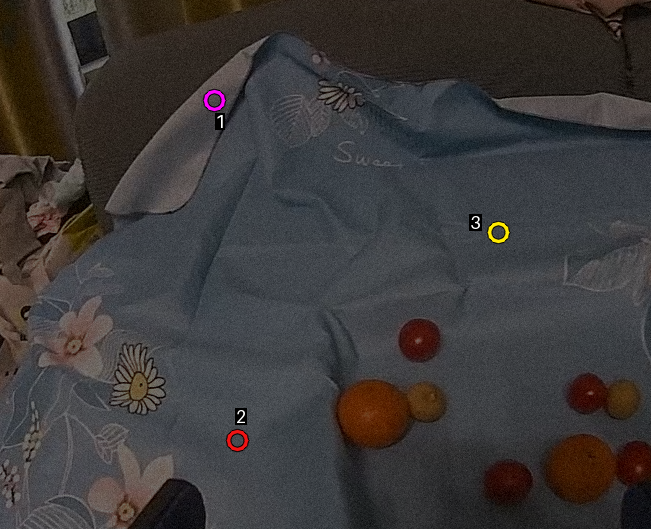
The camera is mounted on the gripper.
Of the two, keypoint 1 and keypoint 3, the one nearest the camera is keypoint 3.
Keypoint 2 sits 13.1 in from the camera.
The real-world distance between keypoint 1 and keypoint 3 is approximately 14.5 in.
